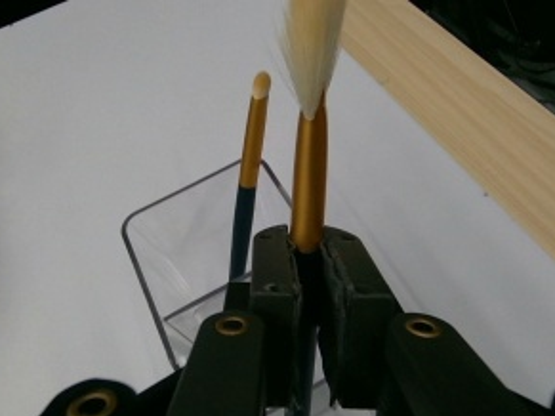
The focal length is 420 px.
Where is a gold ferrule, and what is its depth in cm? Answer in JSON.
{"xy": [313, 132], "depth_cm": 8.9}
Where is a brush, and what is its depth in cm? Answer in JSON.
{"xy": [256, 111], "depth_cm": 14.7}
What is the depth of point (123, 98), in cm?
34.8
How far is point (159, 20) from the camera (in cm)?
39.1
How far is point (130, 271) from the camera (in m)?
0.27
